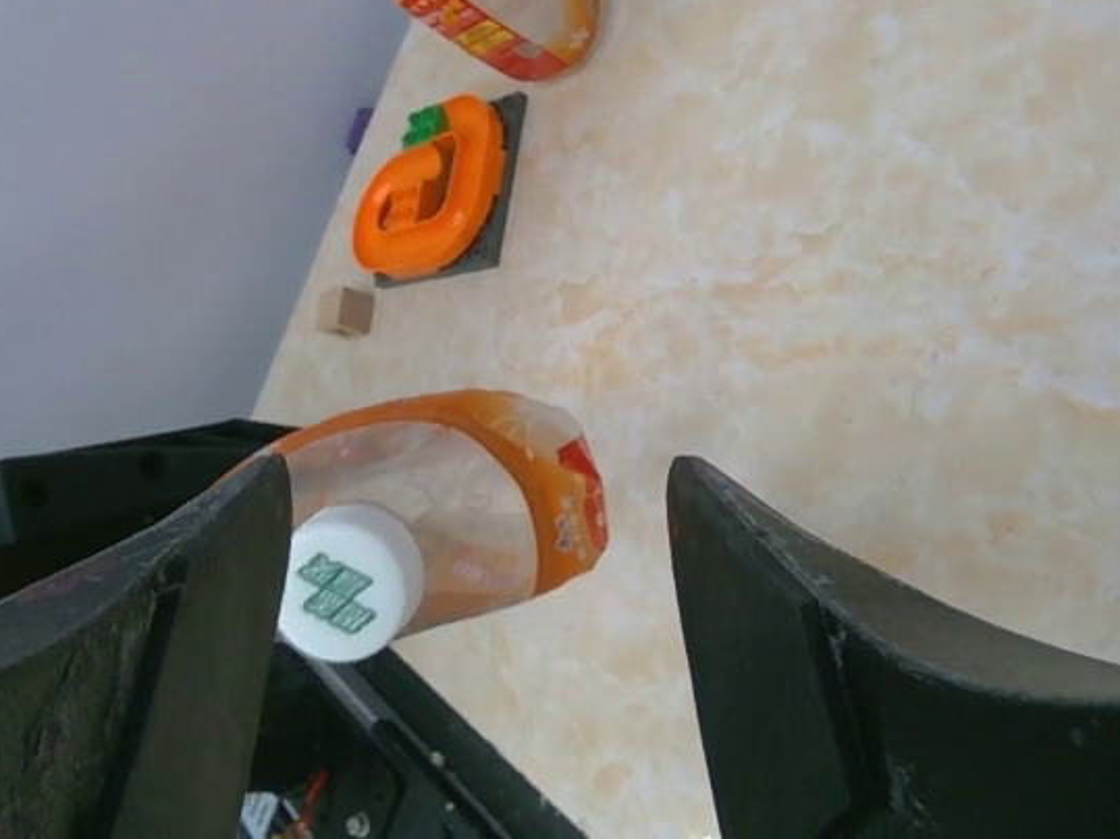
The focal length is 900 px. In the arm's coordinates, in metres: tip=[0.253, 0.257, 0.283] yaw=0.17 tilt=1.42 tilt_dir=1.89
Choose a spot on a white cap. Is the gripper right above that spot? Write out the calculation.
White cap: pixel (352, 590)
Spot straight below the gripper: (1015, 659)
Offset right in the image ≈ -0.046 m
Offset up in the image ≈ -0.010 m (as if seen from straight overhead; perspective puts the point's pixel above the landing spot)
Image right, in the arm's axes = (cos(yaw), sin(yaw)) = (cos(0.17), sin(0.17)) = (0.986, 0.169)
Image up, in the arm's axes = (-sin(yaw), cos(yaw)) = (-0.169, 0.986)
Move = offset right × image right + offset up × image up = -0.046 × (0.986, 0.169) + (-0.010) × (-0.169, 0.986) = (-0.044, -0.018) m
Target = tip + move = (0.253, 0.257) + (-0.044, -0.018) = (0.209, 0.239) m
Distance to move = √((-0.044)² + (-0.018)²) = 0.048 m
Lined up (within 0.02 m)? 0.048 ≥ 0.02, so no
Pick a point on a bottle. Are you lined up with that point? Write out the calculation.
Bottle: pixel (445, 484)
Spot straight below the gripper: (1015, 659)
Offset right in the image ≈ -0.056 m
Offset up in the image ≈ 0.022 m
Image right, in the arm's axes = (cos(yaw), sin(yaw)) = (cos(0.17), sin(0.17)) = (0.986, 0.169)
Image up, in the arm's axes = (-sin(yaw), cos(yaw)) = (-0.169, 0.986)
Move = offset right × image right + offset up × image up = -0.056 × (0.986, 0.169) + 0.022 × (-0.169, 0.986) = (-0.059, 0.012) m
Target = tip + move = (0.253, 0.257) + (-0.059, 0.012) = (0.194, 0.269) m
Distance to move = √((-0.059)² + 0.012²) = 0.060 m
Lined up (within 0.02 m)? 0.060 ≥ 0.02, so no
